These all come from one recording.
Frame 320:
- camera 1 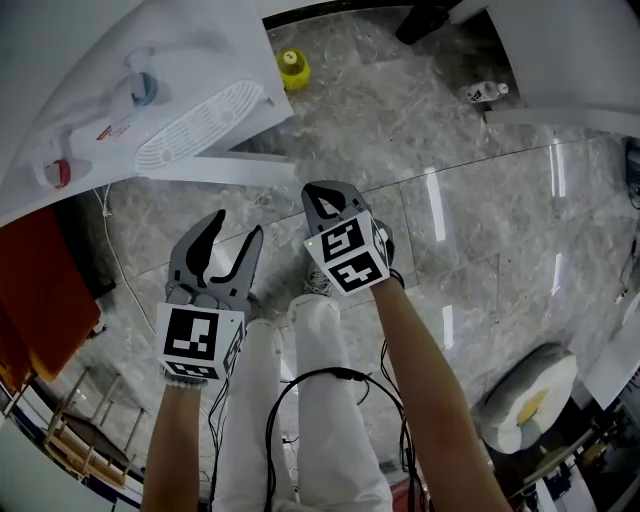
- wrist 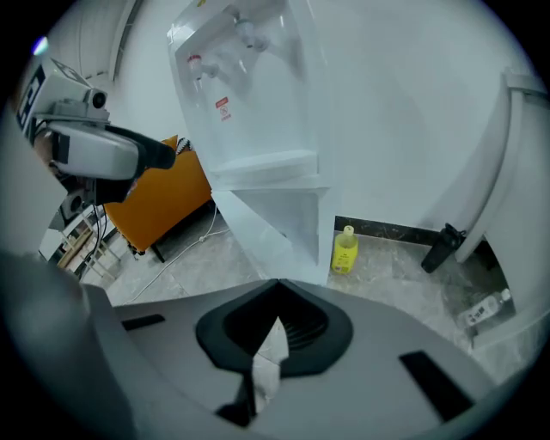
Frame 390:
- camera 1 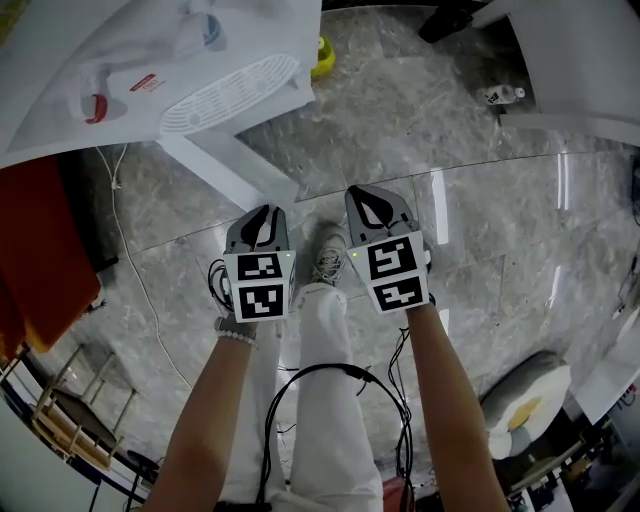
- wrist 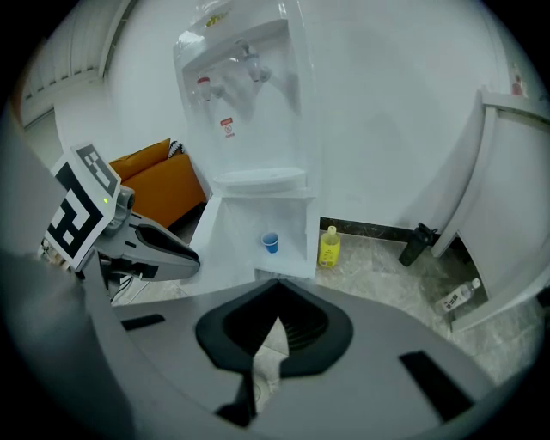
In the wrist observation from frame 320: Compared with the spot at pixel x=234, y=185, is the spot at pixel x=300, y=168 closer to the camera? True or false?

True.

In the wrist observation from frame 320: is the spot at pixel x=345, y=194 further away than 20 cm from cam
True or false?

True.

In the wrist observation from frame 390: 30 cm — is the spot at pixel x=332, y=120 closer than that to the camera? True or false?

False.

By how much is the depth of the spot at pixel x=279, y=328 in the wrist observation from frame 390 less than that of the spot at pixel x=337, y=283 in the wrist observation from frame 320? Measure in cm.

5.9 cm.

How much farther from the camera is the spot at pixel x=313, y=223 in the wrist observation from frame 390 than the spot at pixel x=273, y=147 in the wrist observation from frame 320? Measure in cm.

14.7 cm.

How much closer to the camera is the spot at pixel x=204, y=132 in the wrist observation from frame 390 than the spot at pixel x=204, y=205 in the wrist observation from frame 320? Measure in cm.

79.8 cm.

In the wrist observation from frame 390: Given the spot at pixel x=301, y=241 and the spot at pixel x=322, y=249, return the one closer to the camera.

The spot at pixel x=322, y=249.

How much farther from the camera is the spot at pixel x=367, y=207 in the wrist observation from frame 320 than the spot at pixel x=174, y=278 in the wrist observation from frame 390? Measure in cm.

37.1 cm.

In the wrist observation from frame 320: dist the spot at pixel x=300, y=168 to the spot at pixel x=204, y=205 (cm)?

~111.3 cm.

